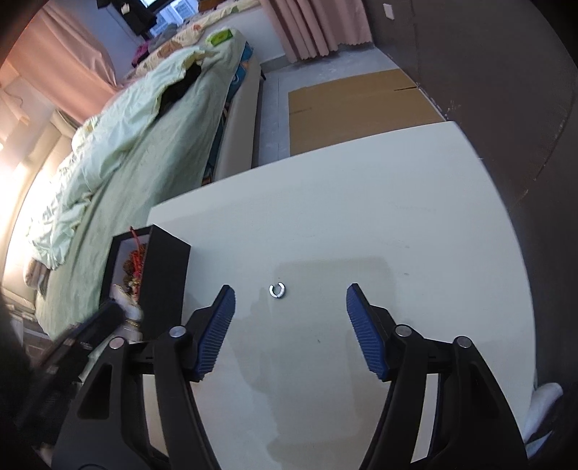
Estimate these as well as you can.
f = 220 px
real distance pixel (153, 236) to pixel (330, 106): 1007 millimeters
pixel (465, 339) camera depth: 61 millimeters
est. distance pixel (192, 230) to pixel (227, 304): 181 millimeters
